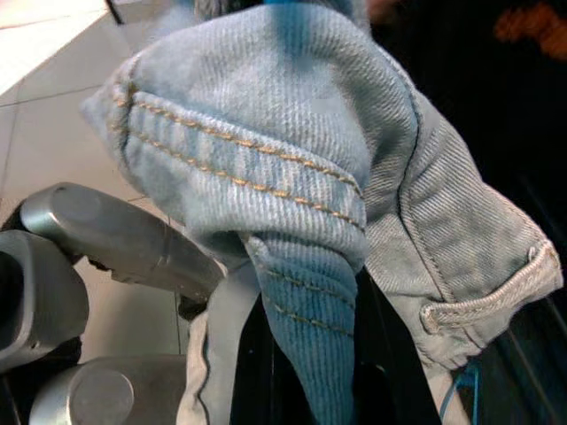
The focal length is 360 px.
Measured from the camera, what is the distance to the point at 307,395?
2.49 inches

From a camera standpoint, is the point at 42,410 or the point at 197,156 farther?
the point at 42,410

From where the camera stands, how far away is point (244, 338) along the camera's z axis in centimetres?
6.9

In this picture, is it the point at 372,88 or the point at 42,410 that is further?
the point at 42,410

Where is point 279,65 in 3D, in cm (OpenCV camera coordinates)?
(-0.1, -2.8, 6.9)

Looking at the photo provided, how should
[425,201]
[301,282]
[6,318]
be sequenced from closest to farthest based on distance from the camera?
[301,282], [425,201], [6,318]

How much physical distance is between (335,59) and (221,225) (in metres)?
0.040

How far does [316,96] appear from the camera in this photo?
70 mm

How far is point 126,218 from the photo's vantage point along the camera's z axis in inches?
17.93

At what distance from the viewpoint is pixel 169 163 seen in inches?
2.80

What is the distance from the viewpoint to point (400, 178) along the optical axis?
9.9 centimetres

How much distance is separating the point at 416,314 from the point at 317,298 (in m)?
0.075

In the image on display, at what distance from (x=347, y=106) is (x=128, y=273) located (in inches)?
18.87

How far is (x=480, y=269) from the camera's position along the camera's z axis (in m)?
0.116

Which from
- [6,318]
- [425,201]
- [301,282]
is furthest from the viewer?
[6,318]

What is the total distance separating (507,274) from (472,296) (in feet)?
0.080

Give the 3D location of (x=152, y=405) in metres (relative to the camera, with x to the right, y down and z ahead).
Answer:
(-0.125, 0.189, 0.339)

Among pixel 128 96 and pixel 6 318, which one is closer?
pixel 128 96

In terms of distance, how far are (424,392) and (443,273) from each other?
6.2 cm

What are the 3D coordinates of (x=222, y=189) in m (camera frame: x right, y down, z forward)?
(-0.011, -0.003, 0.066)

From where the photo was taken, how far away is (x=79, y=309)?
0.362 meters

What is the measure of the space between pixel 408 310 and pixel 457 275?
0.79 inches

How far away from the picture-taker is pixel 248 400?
0.060 m
